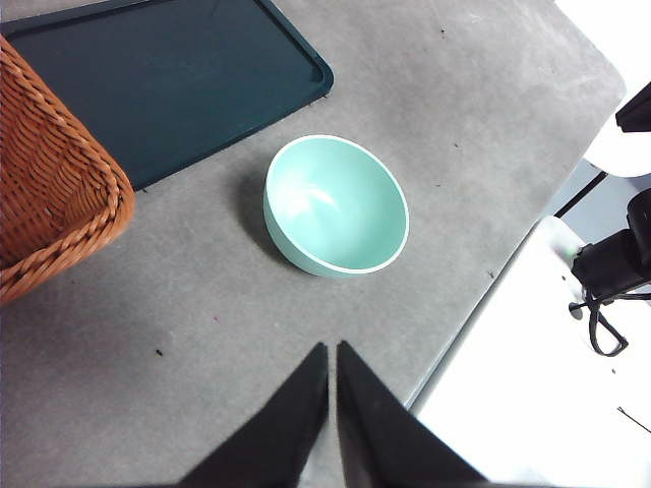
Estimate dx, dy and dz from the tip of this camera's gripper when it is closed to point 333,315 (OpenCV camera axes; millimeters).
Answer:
(-1, 28, 248)

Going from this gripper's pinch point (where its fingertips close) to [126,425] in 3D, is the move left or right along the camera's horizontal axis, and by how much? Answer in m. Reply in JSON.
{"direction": "left", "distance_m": 0.125}

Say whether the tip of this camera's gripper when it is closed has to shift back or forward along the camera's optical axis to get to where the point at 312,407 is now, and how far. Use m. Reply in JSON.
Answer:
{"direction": "back", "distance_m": 0.035}

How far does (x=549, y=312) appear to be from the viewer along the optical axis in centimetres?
47.7

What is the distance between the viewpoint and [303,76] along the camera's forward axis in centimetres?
47.0

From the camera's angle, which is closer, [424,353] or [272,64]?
[424,353]

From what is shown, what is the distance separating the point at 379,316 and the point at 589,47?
2.366 feet

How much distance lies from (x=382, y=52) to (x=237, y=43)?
0.606ft

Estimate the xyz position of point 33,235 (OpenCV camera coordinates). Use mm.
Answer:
(-190, -6, 294)

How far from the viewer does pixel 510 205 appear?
0.527m

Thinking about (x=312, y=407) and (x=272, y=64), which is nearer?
(x=312, y=407)

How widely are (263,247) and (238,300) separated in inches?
2.00

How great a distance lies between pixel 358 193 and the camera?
40.5cm

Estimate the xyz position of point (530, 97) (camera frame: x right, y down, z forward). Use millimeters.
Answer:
(277, -208, 653)

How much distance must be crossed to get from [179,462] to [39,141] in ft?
0.703

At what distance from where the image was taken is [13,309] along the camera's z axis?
0.279 metres

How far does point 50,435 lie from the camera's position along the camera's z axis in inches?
10.24

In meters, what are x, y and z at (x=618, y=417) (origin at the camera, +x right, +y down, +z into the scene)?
(0.281, 0.170, 0.455)

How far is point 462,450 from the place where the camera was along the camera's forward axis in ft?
1.202

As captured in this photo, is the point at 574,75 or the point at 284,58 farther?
the point at 574,75

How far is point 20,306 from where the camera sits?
281mm

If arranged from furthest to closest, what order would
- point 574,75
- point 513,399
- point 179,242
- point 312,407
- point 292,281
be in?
1. point 574,75
2. point 513,399
3. point 292,281
4. point 179,242
5. point 312,407

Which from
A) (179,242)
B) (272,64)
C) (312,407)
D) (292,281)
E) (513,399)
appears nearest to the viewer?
(312,407)

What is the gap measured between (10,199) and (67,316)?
0.084 m

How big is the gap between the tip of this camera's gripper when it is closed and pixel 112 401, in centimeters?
21.7

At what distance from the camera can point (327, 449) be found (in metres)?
0.321
